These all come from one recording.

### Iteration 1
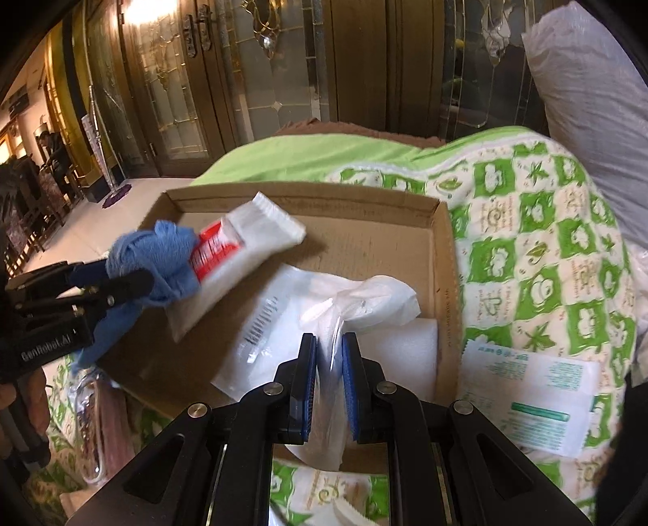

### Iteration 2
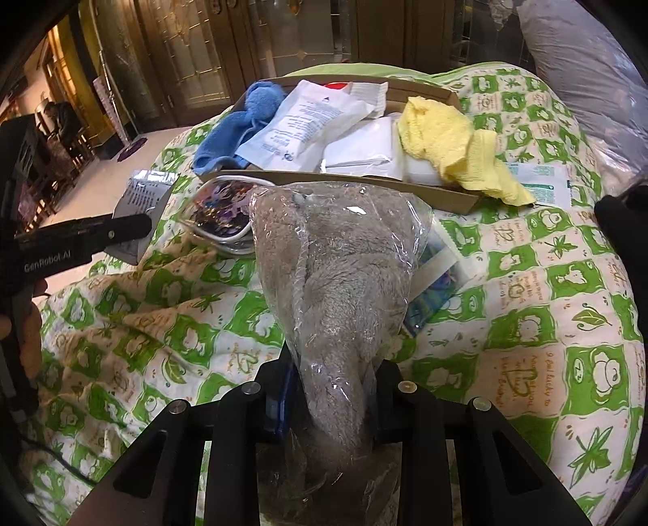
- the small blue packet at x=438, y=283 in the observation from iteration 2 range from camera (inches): 7
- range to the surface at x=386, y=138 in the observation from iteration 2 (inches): 9
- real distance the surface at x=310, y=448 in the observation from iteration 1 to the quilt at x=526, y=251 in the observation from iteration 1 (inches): 8
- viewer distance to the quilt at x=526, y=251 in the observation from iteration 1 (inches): 6
